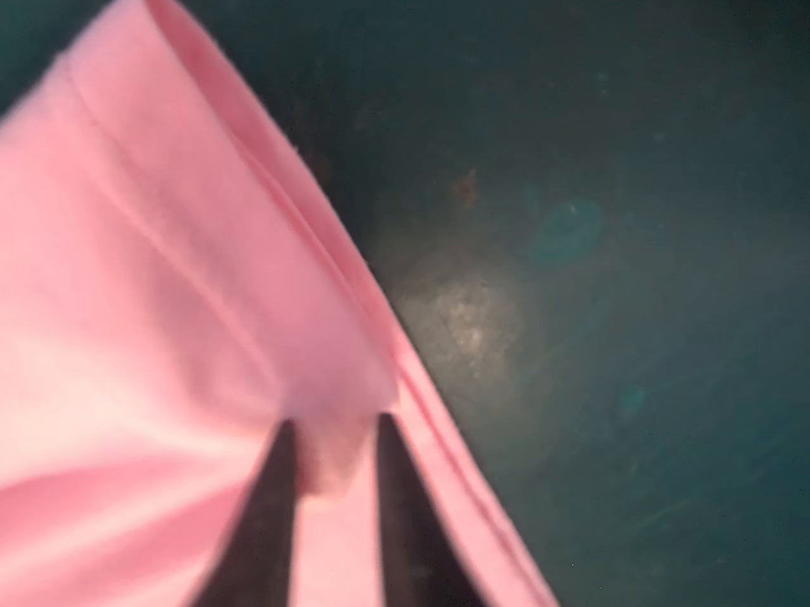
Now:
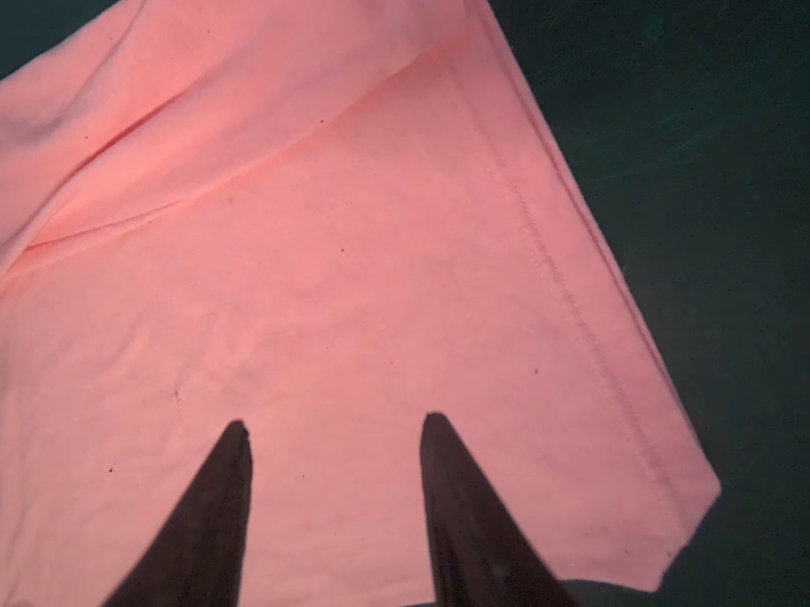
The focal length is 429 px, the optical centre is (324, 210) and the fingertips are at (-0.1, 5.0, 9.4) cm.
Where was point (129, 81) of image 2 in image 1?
out of view
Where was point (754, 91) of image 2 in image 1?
[732, 465]
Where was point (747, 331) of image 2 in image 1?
out of view
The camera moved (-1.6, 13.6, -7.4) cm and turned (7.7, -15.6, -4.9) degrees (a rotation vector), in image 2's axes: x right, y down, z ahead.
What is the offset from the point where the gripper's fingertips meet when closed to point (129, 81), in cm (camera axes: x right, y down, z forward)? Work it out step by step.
Match in image 1: out of view, so can't triangulate
Depth ≈ 20.8 cm
Right of the camera ≈ -9.5 cm
Down from the camera ≈ -5.9 cm
From the fingertips = (right, down, depth) - fingertips = (-9.5, -5.9, 20.8) - (-0.1, 5.0, 9.4) = (-9.4, -10.9, 11.4) cm
Between the fingers? no
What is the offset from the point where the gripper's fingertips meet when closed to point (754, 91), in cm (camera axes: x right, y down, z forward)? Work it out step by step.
Match in image 1: (732, 465)
Lens distortion: small
With the camera's turn undone = (732, 465) rotated by (-7.7, 15.6, 4.9) degrees = (1092, 757)
Shift in y = 757 - 91 = 666 px
Pixels from centre = 757 - 210 = 547 px
Depth = (focal length * move down - pixels from centre * move ahead) / shift = (429 * 13.6 - 547 * (-7.4)) / 666 = (5834.4 - (-4047.8)) / 666 = 9882.2 / 666 = 14.8 cm
Right of the camera ≈ 14.9 cm
Down from the camera ≈ -3.8 cm
From the fingertips = (right, down, depth) - fingertips = (14.9, -3.8, 14.8) - (-0.1, 5.0, 9.4) = (15.0, -8.8, 5.4) cm
Between the fingers? no
